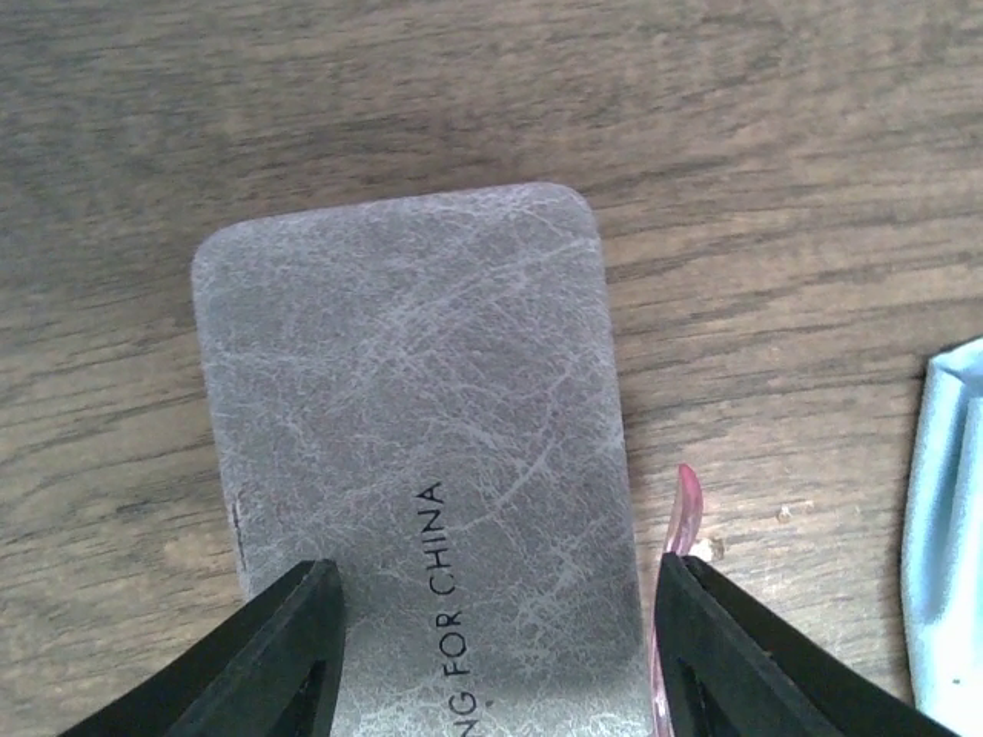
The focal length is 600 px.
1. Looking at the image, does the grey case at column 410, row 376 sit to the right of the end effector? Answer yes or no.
No
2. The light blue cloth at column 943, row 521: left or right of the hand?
Right
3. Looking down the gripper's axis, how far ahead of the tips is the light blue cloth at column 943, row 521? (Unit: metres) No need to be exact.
0.03 metres
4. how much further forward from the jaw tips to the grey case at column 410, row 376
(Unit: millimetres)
13 millimetres
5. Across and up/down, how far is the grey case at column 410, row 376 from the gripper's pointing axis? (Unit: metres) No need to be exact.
0.01 metres left, 0.03 metres up
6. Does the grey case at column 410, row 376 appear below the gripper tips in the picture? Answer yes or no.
No
